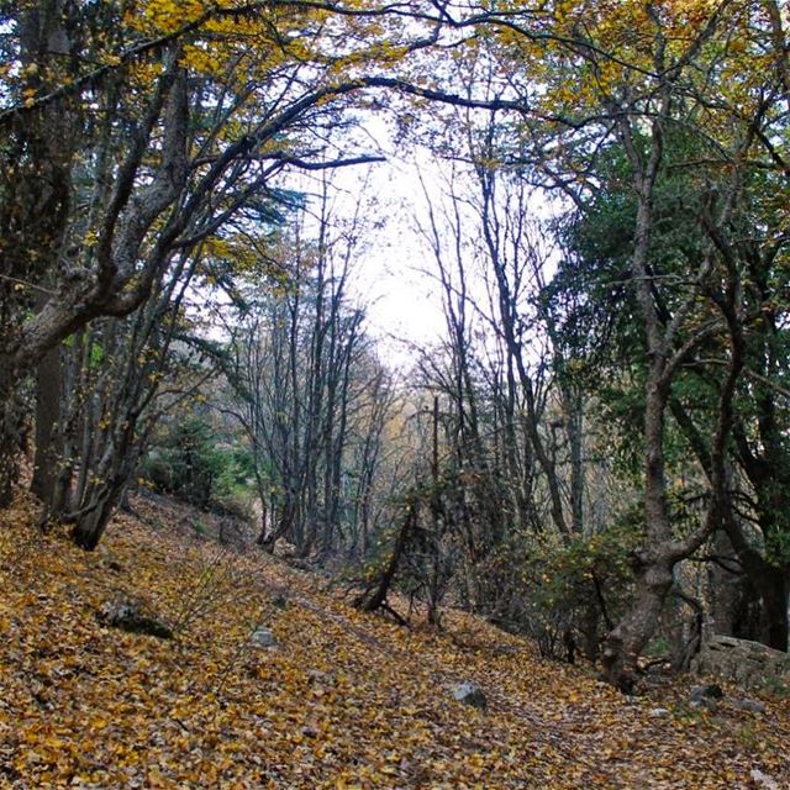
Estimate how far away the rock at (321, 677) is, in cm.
689.8
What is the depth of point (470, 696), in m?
7.58
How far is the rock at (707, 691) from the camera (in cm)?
897.7
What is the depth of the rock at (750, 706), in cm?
883.6
